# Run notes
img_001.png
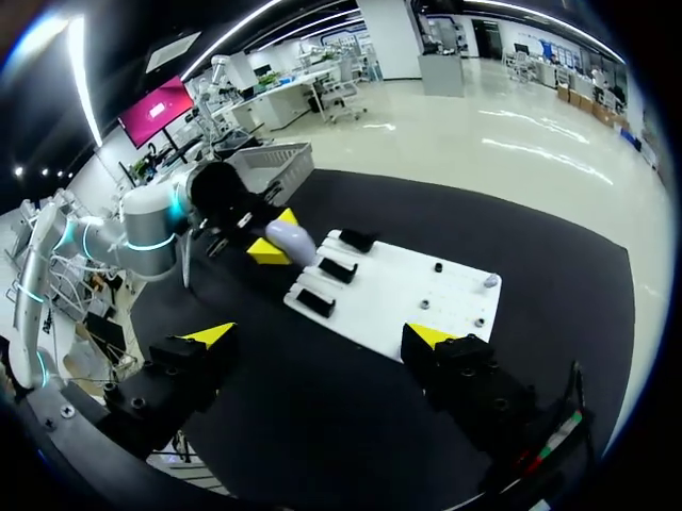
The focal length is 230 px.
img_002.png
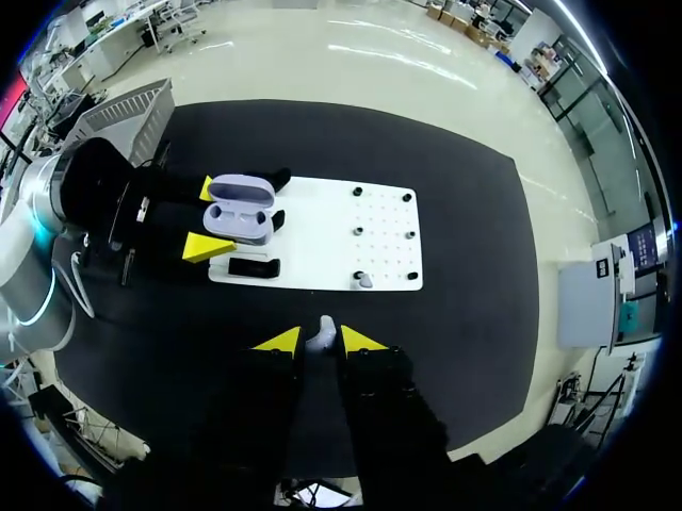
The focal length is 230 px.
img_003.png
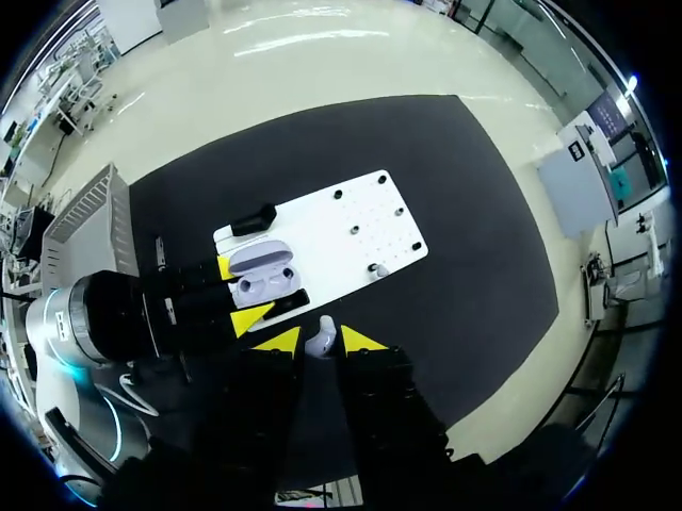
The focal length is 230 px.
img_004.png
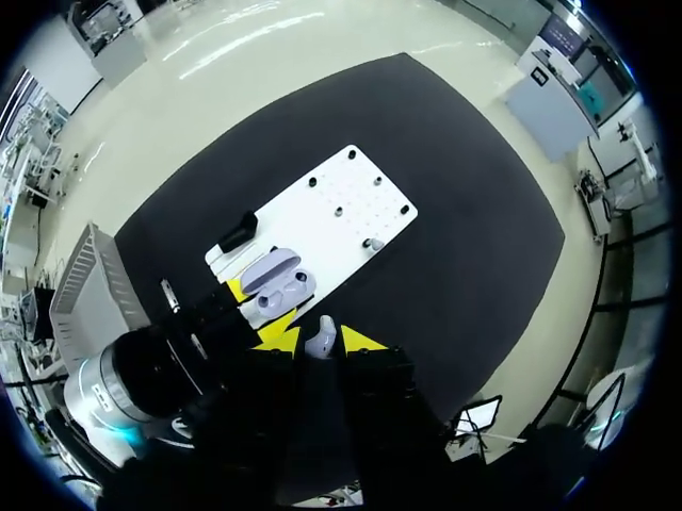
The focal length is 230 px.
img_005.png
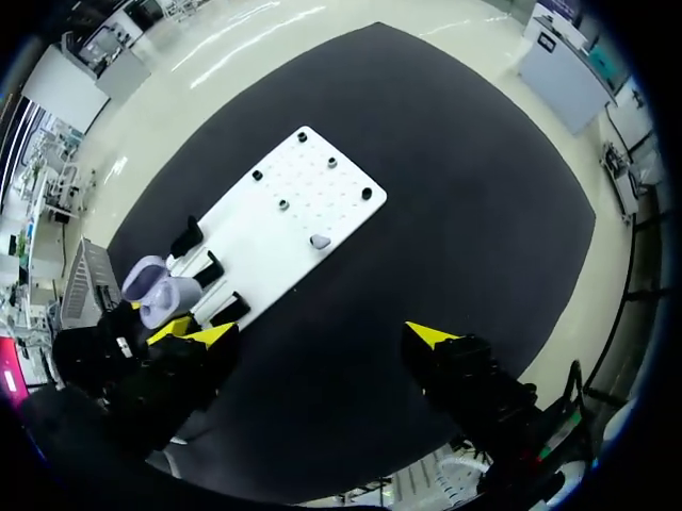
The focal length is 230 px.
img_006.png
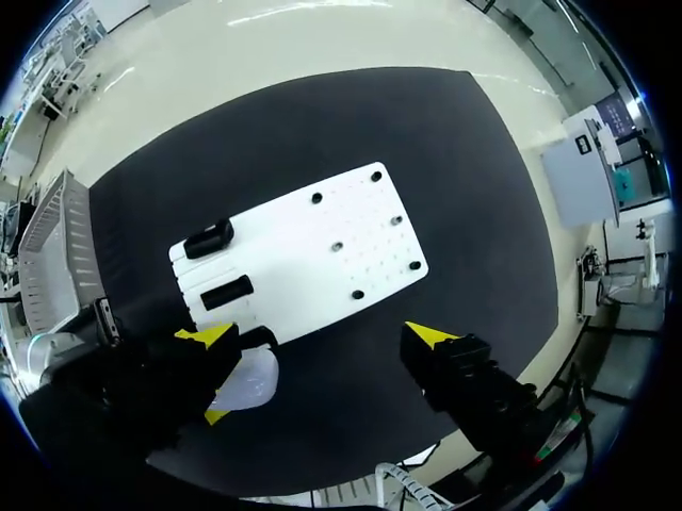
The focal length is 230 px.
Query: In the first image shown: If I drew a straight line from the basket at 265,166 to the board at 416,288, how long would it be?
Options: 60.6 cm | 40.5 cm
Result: 60.6 cm
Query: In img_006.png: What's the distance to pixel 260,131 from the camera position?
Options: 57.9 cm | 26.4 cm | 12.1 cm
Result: 26.4 cm
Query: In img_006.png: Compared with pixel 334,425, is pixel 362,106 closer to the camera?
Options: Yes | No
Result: No
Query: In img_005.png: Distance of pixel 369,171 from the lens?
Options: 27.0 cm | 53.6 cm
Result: 27.0 cm
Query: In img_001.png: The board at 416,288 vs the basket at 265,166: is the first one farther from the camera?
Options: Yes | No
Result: No
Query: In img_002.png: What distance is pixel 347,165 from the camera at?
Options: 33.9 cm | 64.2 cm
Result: 33.9 cm
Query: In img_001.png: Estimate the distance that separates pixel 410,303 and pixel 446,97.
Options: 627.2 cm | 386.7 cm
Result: 386.7 cm
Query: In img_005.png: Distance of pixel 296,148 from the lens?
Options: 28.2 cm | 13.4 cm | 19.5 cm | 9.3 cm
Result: 28.2 cm
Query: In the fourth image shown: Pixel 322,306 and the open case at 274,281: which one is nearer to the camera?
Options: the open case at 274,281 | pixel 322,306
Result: the open case at 274,281
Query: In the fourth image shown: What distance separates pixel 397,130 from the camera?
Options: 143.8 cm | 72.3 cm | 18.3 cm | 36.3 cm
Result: 36.3 cm
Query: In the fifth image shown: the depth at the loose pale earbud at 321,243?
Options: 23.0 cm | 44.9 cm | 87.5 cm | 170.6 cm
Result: 23.0 cm
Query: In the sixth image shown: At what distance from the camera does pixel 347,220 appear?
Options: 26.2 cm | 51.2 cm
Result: 26.2 cm
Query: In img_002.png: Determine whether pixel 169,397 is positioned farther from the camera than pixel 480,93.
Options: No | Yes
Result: No
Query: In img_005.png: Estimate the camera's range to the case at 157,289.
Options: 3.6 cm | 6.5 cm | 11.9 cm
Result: 11.9 cm
